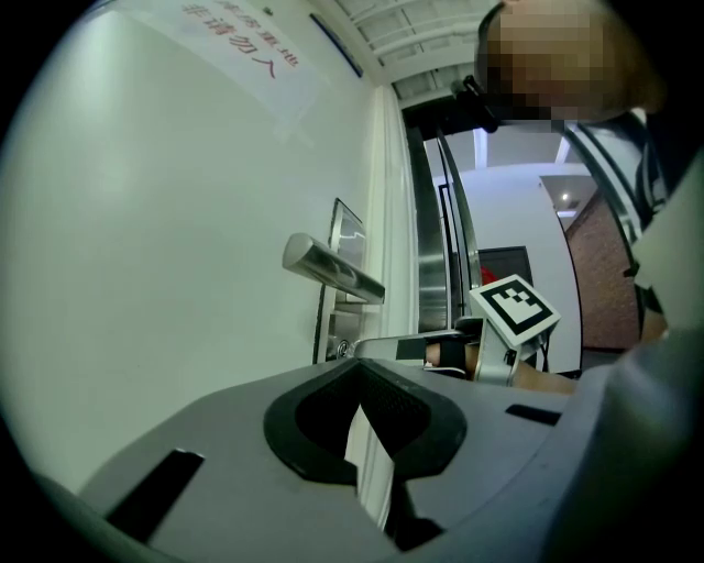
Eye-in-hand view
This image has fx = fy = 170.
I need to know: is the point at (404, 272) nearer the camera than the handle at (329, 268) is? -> No.
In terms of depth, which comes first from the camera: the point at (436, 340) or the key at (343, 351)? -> point at (436, 340)
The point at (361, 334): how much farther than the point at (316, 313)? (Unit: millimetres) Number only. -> 51
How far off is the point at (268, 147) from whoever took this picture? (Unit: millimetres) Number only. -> 128
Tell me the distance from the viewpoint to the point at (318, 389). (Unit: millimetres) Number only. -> 70
